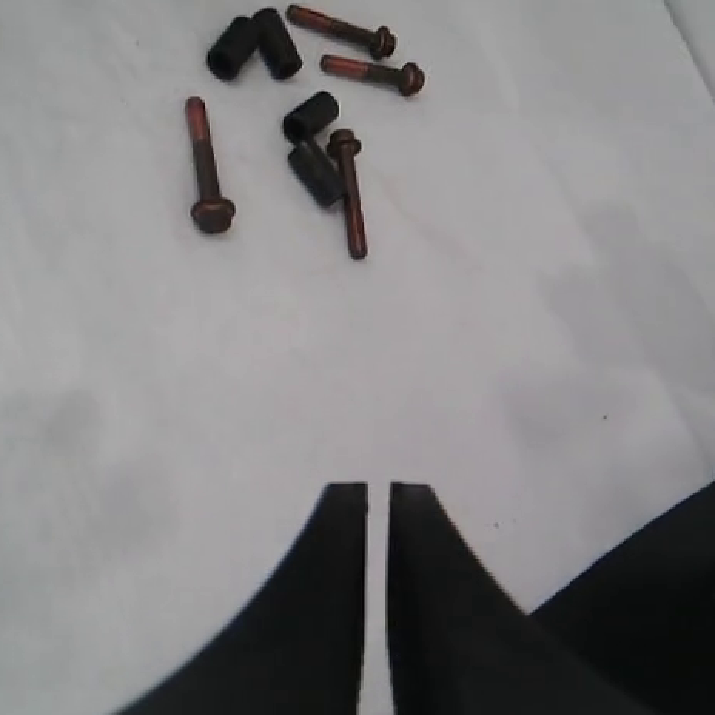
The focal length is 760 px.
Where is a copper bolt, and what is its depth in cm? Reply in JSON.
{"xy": [344, 145], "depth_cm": 42.2}
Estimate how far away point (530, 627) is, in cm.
7.8
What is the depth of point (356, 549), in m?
0.10
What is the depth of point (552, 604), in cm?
39.2
